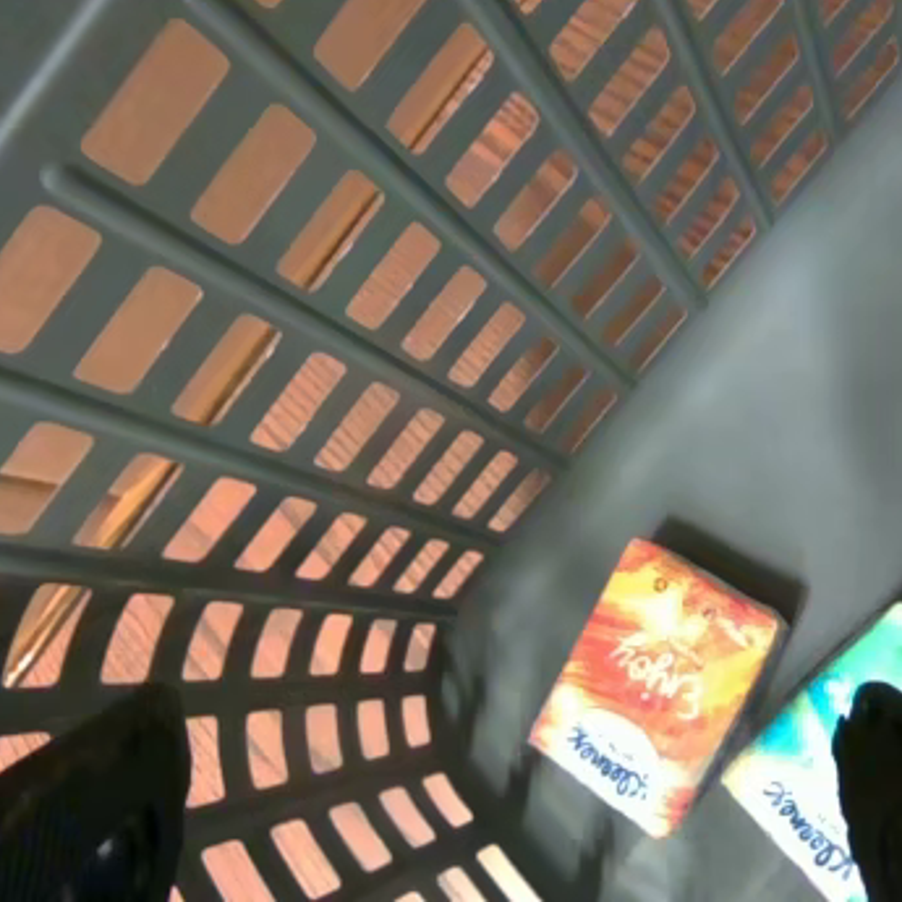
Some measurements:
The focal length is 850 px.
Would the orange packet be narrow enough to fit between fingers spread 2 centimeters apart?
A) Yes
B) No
B)
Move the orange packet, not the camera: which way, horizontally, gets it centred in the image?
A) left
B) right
A)
